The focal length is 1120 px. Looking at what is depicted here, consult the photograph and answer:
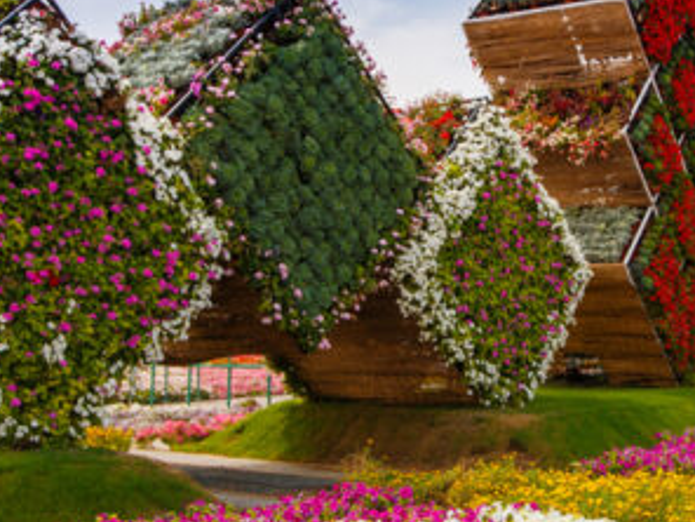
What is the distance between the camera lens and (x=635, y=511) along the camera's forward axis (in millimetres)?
9043

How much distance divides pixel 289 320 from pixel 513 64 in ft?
27.3

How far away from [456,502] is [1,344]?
414 centimetres

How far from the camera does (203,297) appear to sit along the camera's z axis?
36.0 ft

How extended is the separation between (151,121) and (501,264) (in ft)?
18.2

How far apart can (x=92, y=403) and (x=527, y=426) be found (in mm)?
5605

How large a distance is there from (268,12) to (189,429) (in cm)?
829

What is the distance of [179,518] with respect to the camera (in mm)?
9085

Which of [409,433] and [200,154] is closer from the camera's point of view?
[200,154]

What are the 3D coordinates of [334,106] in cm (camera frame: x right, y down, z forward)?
(-13, -174, 1259)

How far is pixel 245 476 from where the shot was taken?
1365 centimetres

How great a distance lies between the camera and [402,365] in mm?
14868

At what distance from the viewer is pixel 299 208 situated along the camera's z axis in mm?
12056

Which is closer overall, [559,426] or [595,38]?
[559,426]

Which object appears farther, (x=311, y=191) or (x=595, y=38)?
(x=595, y=38)

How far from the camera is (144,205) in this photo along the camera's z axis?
34.4 feet

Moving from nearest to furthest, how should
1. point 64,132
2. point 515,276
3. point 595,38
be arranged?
point 64,132, point 515,276, point 595,38

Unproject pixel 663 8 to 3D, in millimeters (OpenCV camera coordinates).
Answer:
(5268, -4208, 18129)

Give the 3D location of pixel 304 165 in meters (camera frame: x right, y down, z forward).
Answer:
(-0.46, -1.04, 12.18)

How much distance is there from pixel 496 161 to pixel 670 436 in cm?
434

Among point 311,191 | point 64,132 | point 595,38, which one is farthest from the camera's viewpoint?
point 595,38

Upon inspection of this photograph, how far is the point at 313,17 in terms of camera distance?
12.5 metres

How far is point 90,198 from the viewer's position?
10178 millimetres
